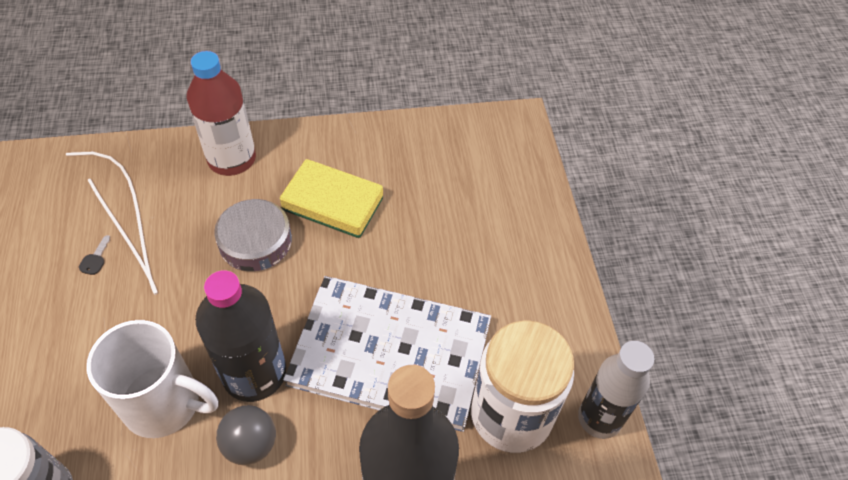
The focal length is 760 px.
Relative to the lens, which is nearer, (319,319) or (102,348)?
(102,348)

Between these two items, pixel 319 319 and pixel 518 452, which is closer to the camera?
pixel 518 452

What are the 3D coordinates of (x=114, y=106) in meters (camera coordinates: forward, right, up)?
(1.836, -0.753, 0.325)

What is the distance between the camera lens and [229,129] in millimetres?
889

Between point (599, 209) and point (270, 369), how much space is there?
43.92 inches

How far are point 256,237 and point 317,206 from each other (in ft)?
0.274

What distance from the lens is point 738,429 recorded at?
141.8cm

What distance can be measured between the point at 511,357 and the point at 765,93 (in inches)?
61.33

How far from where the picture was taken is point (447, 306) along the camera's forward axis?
83.8 centimetres

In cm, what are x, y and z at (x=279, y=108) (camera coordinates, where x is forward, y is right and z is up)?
(184.8, -35.4, 32.2)

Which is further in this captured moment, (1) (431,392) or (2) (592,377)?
(2) (592,377)

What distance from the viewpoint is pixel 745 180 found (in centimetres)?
176.2

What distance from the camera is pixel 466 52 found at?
1981mm

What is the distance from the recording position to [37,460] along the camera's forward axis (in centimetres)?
65.7

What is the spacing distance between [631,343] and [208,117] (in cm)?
52.7

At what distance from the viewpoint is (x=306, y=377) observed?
2.576 ft

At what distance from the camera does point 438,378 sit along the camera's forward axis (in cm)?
78.9
